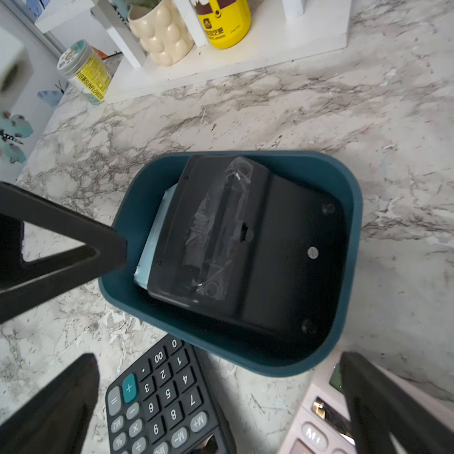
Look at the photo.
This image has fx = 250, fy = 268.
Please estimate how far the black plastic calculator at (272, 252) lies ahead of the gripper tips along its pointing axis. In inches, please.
3.9 in or so.
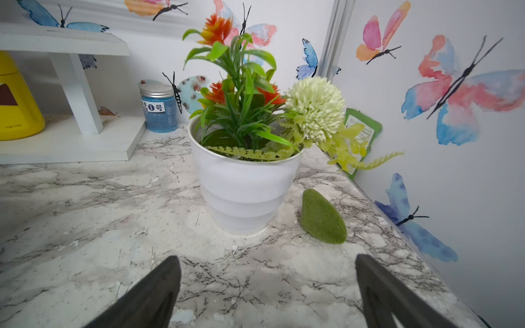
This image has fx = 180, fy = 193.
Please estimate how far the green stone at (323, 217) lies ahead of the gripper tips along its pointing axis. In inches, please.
4.7 in or so.
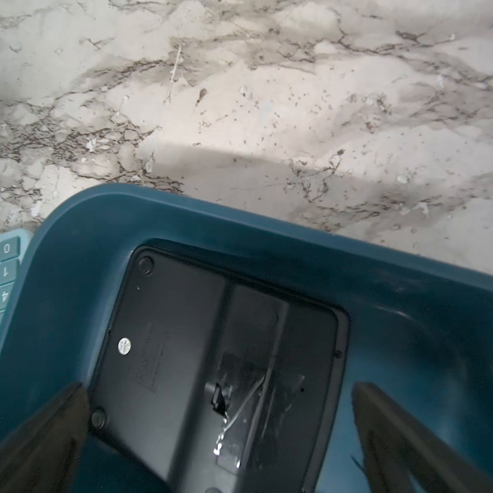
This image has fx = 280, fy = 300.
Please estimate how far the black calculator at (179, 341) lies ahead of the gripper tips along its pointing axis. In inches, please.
2.2 in or so.
